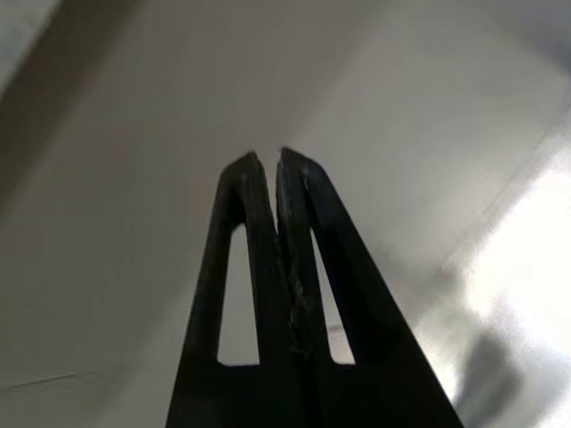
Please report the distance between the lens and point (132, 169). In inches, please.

6.9 in, roughly.

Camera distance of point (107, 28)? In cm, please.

Estimated at 14.1 cm.

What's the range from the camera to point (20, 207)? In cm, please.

It's about 15.1 cm away.

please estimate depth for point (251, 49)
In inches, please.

The camera is 7.4 in from point (251, 49).

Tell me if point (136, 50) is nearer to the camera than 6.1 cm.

no

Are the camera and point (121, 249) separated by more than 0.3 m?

no

